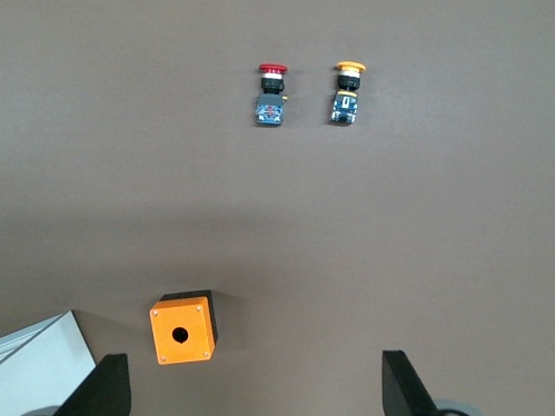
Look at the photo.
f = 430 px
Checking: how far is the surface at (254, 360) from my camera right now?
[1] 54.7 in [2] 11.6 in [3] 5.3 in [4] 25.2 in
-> 4
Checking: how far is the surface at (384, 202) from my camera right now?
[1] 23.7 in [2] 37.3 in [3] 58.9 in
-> 1
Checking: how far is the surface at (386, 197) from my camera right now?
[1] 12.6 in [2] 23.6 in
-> 2
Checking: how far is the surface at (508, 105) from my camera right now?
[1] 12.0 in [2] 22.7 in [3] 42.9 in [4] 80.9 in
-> 2
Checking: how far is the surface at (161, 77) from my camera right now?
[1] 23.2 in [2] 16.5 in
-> 1
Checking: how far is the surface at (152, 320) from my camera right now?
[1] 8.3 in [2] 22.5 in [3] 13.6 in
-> 2
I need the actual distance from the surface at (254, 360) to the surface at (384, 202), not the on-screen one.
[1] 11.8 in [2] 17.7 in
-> 1
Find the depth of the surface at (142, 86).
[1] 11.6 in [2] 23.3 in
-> 2
